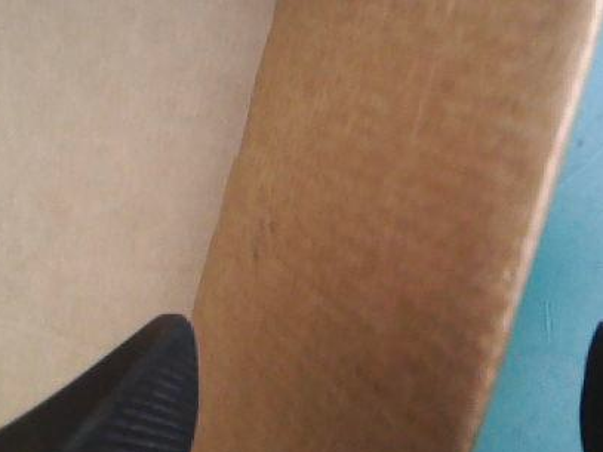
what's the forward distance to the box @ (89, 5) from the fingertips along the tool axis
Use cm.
12.8 cm.
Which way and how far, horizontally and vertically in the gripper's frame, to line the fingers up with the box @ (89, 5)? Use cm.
Left: 9.2 cm, up: 4.3 cm.
